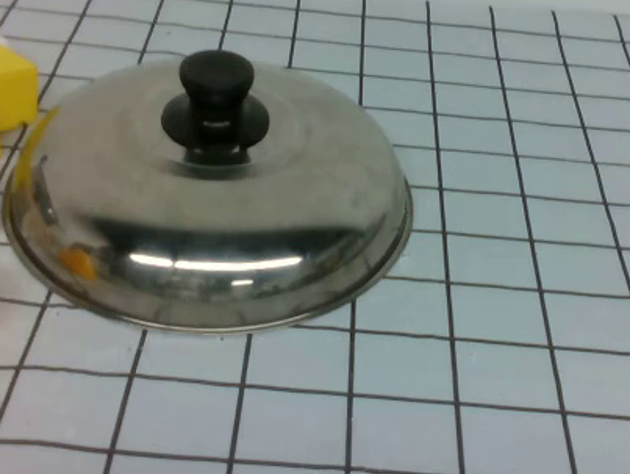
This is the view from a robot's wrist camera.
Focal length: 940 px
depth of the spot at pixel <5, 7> 26.7 inches.
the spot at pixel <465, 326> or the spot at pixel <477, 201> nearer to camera The spot at pixel <465, 326> is closest.
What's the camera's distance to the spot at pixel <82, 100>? 20.7 inches.
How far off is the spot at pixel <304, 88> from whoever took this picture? The spot at pixel <304, 88> sits about 22.1 inches away.
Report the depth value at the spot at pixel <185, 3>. Roughly 27.8 inches.
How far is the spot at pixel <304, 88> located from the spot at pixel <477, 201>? Somewhere around 4.9 inches.
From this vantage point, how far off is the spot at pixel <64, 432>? Roughly 15.8 inches.
